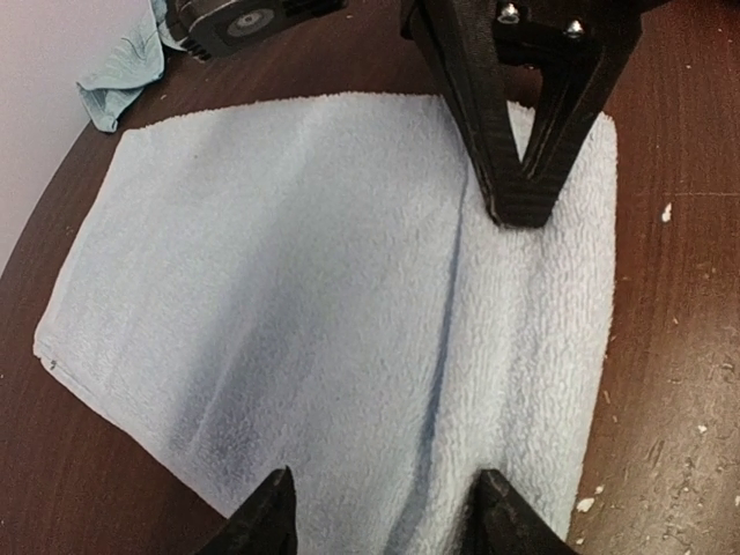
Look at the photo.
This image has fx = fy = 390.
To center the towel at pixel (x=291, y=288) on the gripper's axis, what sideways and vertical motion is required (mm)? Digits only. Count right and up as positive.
-33, 31

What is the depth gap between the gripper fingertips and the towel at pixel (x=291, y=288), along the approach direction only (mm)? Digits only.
60

